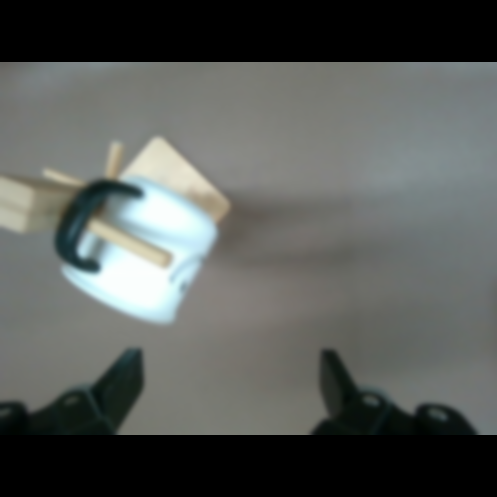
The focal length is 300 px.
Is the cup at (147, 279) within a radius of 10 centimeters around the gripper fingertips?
yes
